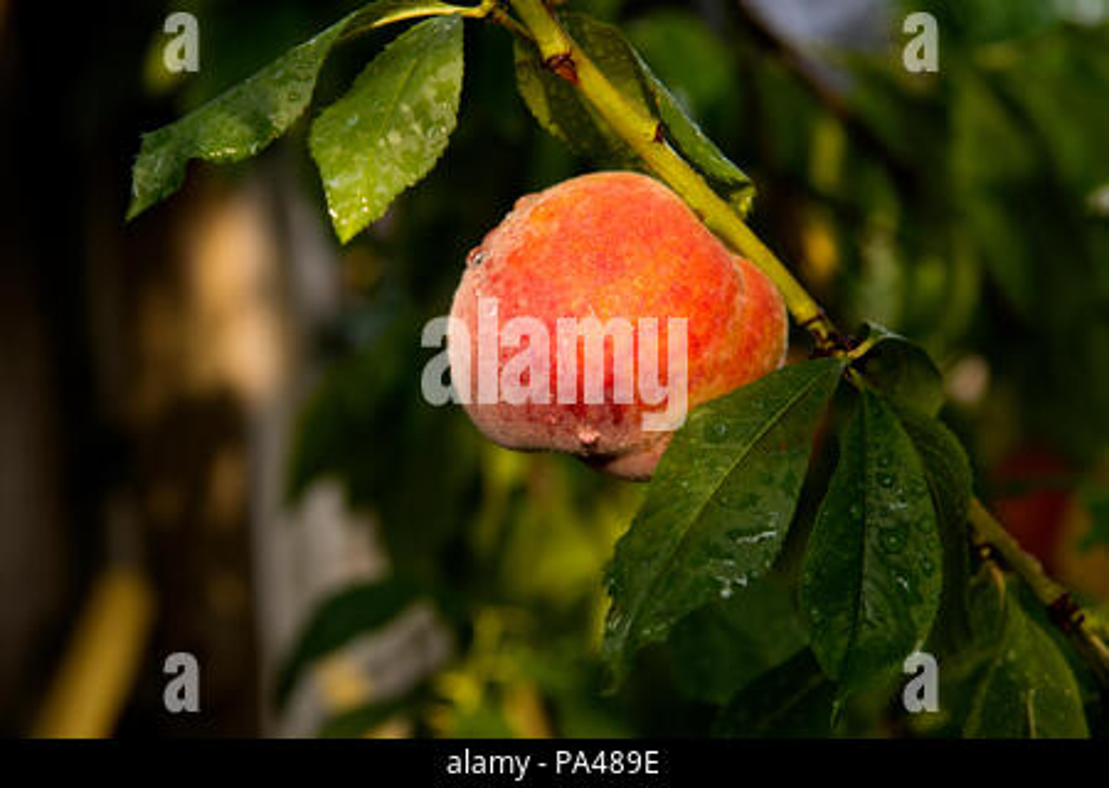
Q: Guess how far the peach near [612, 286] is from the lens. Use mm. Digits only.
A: 355
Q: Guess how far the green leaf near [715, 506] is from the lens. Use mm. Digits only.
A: 340
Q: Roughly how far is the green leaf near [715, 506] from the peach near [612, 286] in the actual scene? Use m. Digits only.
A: 0.052
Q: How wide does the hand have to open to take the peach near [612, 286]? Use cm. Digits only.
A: 7.1
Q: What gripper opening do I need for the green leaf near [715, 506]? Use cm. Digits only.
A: 3.0
